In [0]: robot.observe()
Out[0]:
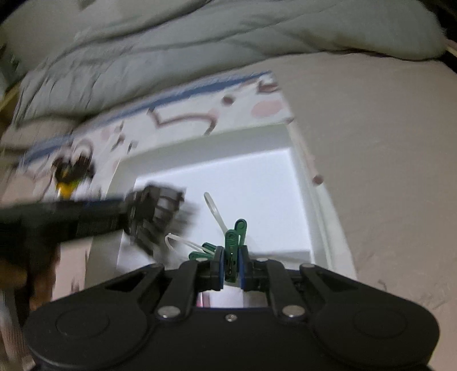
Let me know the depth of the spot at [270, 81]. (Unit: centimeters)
38.9
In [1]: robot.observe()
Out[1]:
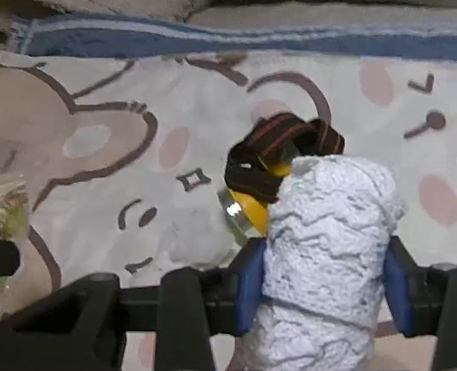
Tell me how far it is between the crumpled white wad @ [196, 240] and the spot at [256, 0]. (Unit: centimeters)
41.4
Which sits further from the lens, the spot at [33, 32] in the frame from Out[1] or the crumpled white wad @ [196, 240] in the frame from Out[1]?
spot at [33, 32] in the frame from Out[1]
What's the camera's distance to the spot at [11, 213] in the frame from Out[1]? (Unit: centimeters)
23.2
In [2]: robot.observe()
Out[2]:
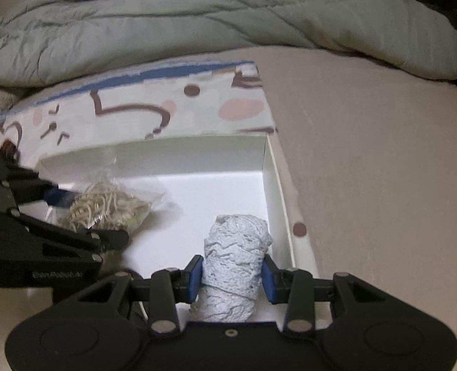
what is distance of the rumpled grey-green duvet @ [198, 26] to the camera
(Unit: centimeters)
44.0
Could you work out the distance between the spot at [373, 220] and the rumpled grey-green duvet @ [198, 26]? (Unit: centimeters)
51.5
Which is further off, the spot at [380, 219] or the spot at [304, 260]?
spot at [380, 219]
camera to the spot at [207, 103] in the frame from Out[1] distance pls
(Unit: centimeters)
47.9
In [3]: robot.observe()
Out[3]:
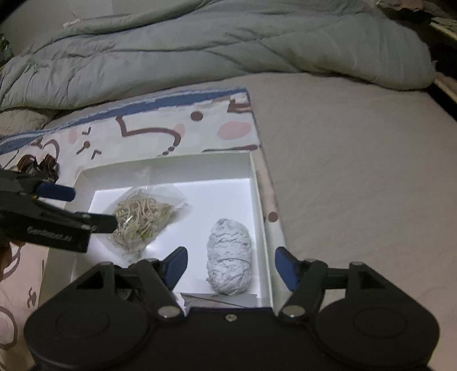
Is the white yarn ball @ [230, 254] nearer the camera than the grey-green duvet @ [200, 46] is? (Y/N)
Y
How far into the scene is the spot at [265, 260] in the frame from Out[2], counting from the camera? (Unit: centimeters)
12.4
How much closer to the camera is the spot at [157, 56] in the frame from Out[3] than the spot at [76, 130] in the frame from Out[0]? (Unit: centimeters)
12.7
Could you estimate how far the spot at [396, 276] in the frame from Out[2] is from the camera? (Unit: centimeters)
18.3
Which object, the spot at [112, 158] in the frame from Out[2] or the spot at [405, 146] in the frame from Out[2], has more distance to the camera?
spot at [405, 146] in the frame from Out[2]
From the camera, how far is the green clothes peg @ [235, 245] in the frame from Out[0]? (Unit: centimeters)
12.6
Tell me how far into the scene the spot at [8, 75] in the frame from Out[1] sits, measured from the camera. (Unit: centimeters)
61.1
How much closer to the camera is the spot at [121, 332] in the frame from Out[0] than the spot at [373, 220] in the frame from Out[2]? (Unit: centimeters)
18.3
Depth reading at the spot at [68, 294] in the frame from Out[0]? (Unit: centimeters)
24.6
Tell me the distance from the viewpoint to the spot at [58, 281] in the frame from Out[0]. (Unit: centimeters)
26.0
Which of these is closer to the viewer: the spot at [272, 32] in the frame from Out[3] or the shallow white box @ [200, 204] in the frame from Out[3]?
shallow white box @ [200, 204] in the frame from Out[3]
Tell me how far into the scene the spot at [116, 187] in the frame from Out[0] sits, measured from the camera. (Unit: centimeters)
30.0
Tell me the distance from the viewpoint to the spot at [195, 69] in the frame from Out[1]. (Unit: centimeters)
50.9
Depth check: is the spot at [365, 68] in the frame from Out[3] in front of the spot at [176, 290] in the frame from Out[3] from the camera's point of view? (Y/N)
N
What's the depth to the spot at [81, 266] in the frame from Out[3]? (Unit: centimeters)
23.5
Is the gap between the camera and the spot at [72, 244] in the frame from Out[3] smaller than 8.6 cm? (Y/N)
N
